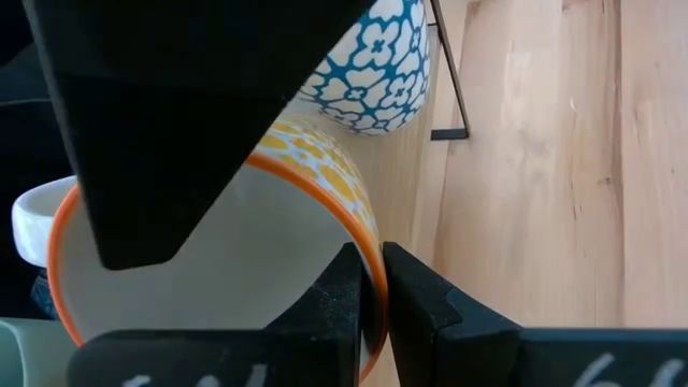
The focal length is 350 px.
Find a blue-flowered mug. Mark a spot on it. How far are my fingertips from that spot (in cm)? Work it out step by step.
Where the fingertips would meet: at (375, 255), depth ≈ 10.9 cm
Blue-flowered mug: at (363, 89), depth ≈ 15.8 cm
Ahead = object depth − fingertip depth = 15.8 − 10.9 = 4.9 cm
Right of the fingertips ≈ 0.0 cm
Down from the fingertips ≈ -6.7 cm
Straight-line distance = √(ahead² + right² + down²) = √(4.9² + 0.0² + (-6.7)²) = 8.3 cm
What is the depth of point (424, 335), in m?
0.07
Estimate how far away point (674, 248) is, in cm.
24.5
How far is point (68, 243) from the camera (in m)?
0.09
